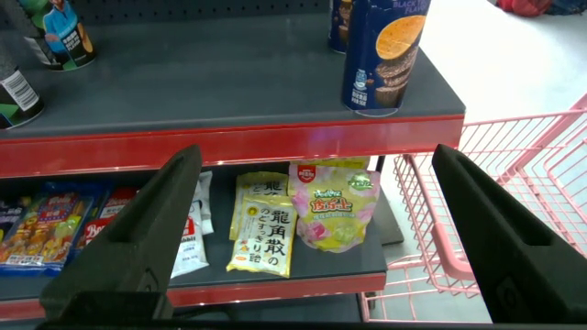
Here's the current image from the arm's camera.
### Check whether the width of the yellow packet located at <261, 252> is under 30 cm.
Yes

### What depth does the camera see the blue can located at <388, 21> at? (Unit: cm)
Approximately 24.0 cm.

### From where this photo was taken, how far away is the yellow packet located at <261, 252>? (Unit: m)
Estimated at 0.641 m.

